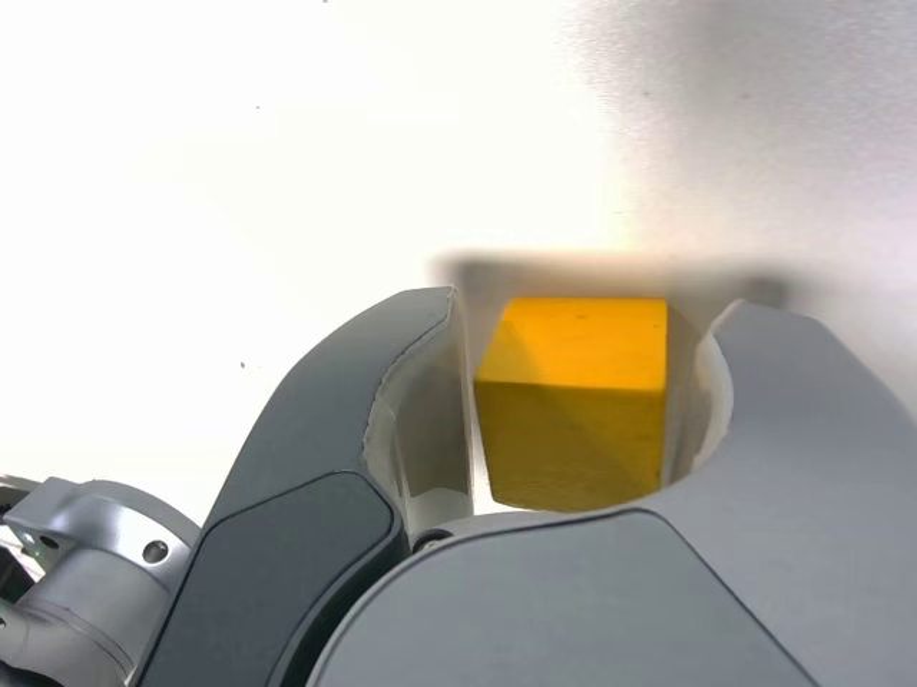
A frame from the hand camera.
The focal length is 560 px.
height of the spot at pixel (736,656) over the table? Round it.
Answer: 10 cm
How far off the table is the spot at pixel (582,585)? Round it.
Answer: 10 cm
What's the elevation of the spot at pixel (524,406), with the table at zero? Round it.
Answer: 4 cm
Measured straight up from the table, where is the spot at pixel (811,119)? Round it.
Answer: 0 cm
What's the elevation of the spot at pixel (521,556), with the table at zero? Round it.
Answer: 10 cm
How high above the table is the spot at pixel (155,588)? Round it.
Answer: 3 cm
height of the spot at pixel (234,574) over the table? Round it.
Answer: 10 cm
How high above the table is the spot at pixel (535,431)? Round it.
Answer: 4 cm
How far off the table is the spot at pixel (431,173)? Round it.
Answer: 0 cm
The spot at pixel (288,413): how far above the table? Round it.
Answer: 8 cm
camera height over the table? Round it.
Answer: 13 cm
